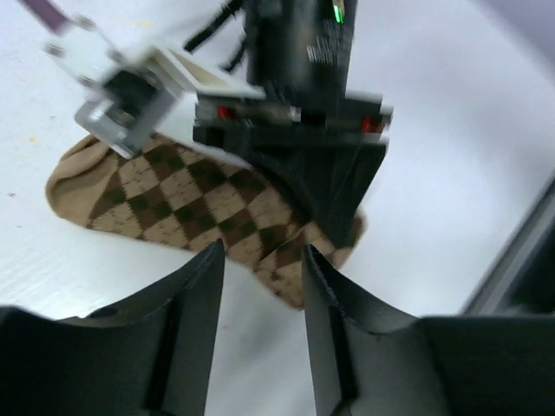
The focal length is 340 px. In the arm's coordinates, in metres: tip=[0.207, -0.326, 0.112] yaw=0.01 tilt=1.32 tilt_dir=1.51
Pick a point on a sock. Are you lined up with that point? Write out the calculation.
Sock: at (176, 197)
Going straight down, the gripper lands at: (226, 293)
Offset right in the picture ≈ -0.042 m
Offset up in the picture ≈ 0.063 m
Picture right, in the arm's axes = (cos(yaw), sin(yaw)) = (cos(0.01), sin(0.01)) = (1.000, 0.010)
Picture up, in the arm's axes = (-sin(yaw), cos(yaw)) = (-0.010, 1.000)
Move = offset right × picture right + offset up × picture up = -0.042 × (1.000, 0.010) + 0.063 × (-0.010, 1.000) = (-0.043, 0.063) m
Target = tip + move = (0.207, -0.326) + (-0.043, 0.063) = (0.164, -0.263) m
Distance to move = √((-0.043)² + 0.063²) = 0.076 m
Lined up (within 0.02 m)? 0.076 ≥ 0.02, so no
